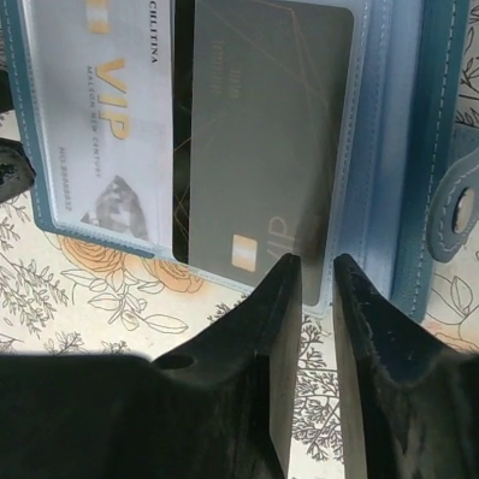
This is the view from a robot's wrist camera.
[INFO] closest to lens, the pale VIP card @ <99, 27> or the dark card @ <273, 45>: The dark card.
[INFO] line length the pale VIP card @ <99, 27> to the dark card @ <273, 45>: 6.1 centimetres.
